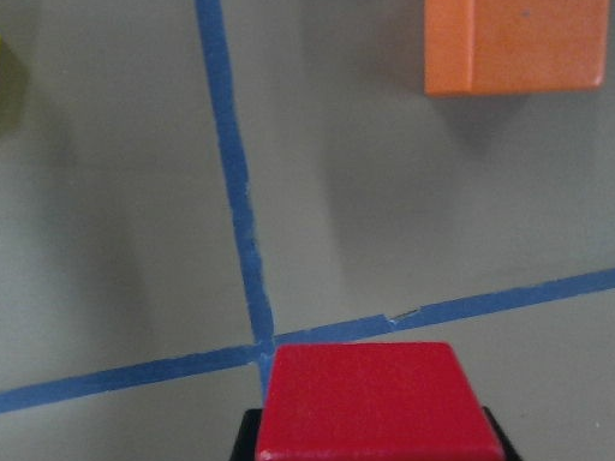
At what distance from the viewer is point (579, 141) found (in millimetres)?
244

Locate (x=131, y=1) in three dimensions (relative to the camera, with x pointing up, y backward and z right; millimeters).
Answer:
(87, -215, -67)

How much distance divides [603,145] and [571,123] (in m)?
0.019

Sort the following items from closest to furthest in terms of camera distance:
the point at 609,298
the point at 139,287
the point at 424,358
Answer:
the point at 424,358 → the point at 139,287 → the point at 609,298

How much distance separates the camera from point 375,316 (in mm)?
250

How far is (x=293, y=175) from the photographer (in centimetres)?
23.4

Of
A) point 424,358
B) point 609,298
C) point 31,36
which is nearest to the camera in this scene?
point 424,358

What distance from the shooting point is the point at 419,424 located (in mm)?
116

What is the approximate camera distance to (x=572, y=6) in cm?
18.3

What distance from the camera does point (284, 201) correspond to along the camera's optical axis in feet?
0.774

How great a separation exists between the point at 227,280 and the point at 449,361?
0.122 metres

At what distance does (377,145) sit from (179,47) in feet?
0.290

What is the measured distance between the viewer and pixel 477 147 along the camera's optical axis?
239 millimetres

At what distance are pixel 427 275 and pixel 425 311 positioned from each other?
1.7 cm

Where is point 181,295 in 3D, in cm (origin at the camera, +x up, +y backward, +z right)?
(-2.8, -24.0, -5.4)

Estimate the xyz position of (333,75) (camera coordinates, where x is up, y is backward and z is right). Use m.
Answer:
(0.063, -0.227, 0.011)

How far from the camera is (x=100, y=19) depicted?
21.5cm

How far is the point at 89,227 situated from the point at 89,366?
2.42 inches

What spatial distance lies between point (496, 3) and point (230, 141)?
4.39 inches

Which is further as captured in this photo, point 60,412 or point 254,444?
point 60,412

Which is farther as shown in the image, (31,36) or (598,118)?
(598,118)

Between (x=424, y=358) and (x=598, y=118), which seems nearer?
(x=424, y=358)

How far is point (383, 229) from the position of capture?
0.796 ft
